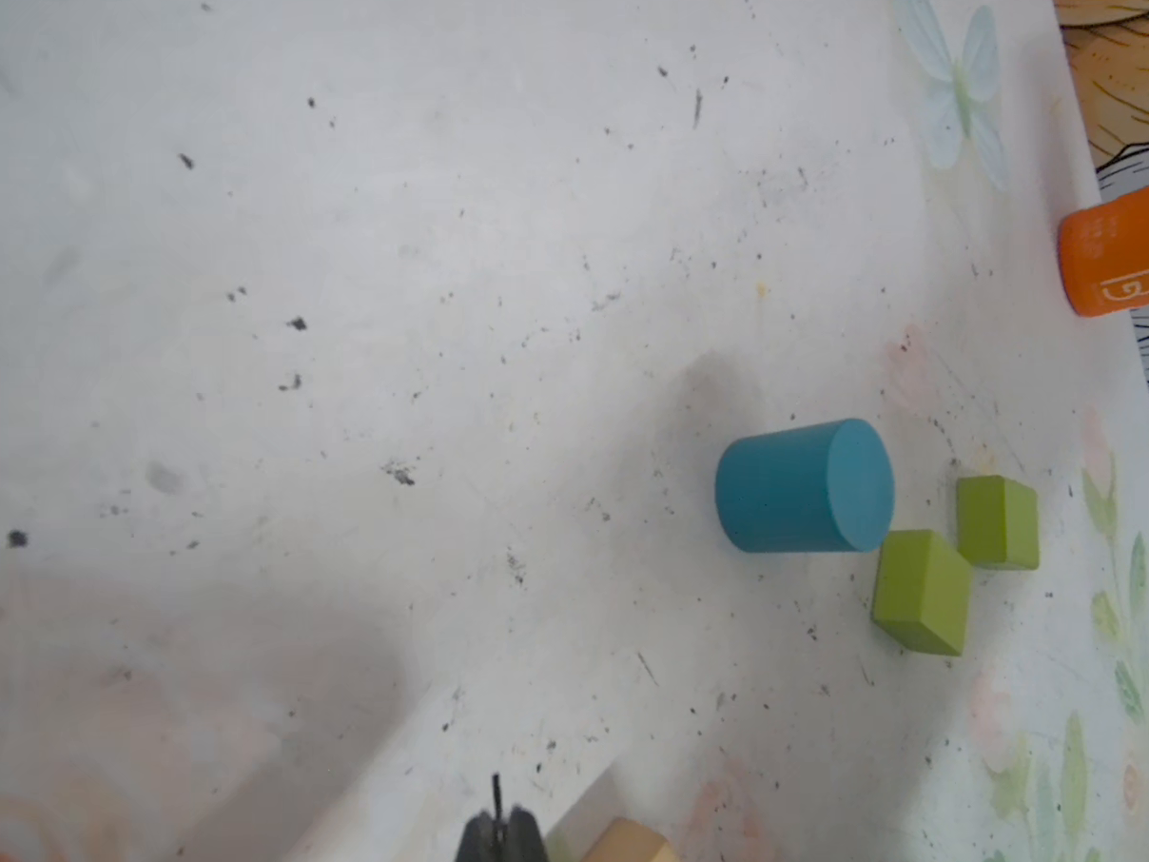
To fit around the teal cylinder at (802, 480), the fingers should spread 3 centimeters.
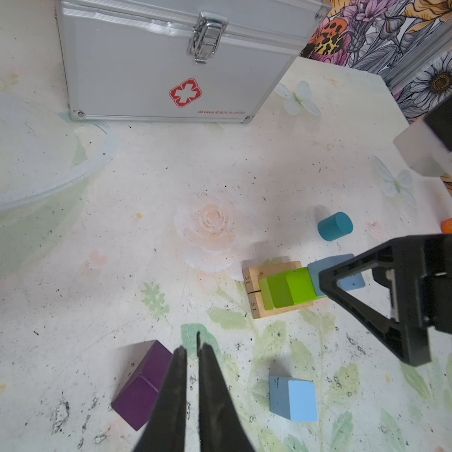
To fit around the light-blue cube at (292, 396), the fingers should spread 4 centimeters.
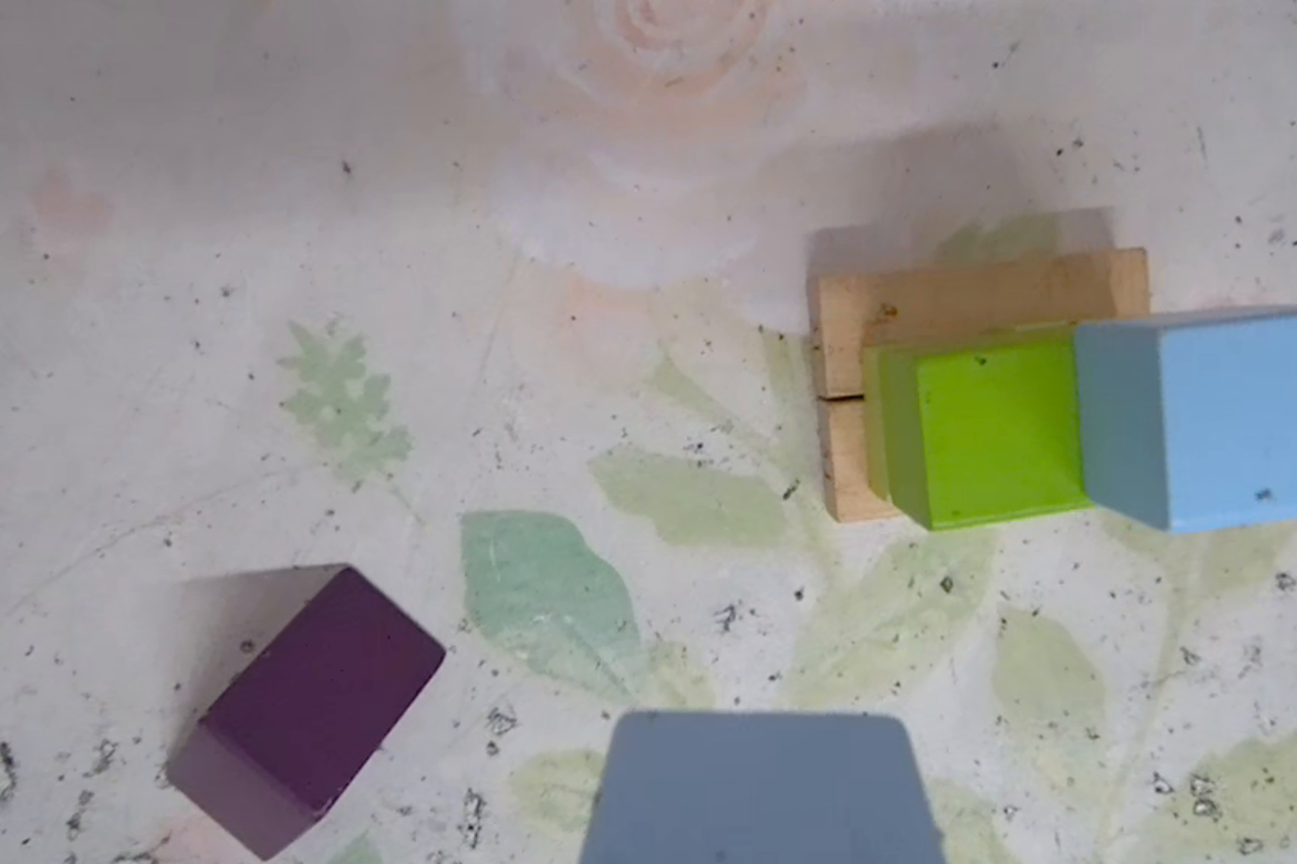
To fit around the purple block at (317, 701), the fingers should spread 3 centimeters.
